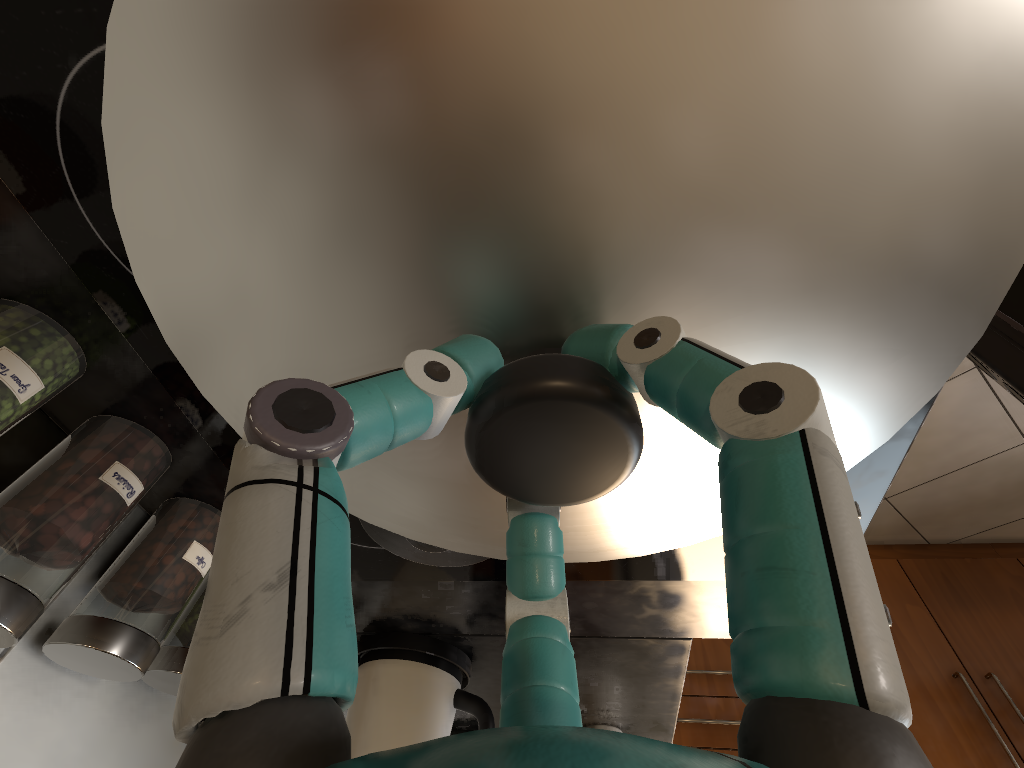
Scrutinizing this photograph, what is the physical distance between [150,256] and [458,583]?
0.52 metres

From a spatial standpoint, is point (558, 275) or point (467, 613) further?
point (467, 613)

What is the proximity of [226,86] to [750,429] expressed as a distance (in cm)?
11.8

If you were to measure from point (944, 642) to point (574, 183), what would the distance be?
87.60 inches

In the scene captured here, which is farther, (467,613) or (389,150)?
(467,613)

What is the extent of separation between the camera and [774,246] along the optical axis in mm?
102

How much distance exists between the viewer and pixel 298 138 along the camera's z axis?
0.10 metres

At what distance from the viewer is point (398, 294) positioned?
0.371 feet

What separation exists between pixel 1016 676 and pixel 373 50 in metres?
2.31

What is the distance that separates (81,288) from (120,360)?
6.6cm

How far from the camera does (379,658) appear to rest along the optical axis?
0.65m

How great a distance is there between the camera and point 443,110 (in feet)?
0.29

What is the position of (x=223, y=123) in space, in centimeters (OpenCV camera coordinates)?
(-6.2, -5.6, 9.8)

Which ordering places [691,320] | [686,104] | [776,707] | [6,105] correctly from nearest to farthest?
1. [776,707]
2. [686,104]
3. [691,320]
4. [6,105]

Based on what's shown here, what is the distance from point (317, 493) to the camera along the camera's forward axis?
61mm

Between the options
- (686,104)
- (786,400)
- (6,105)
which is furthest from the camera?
(6,105)

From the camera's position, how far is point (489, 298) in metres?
0.11

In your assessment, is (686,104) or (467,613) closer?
(686,104)

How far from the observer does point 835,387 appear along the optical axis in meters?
0.13

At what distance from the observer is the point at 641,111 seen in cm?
8.8

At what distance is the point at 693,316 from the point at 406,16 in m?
0.09

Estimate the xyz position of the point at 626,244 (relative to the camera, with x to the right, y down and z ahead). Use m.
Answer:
(0.025, -0.031, 0.102)

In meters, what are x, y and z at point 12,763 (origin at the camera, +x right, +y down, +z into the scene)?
(-0.420, 0.319, 0.387)
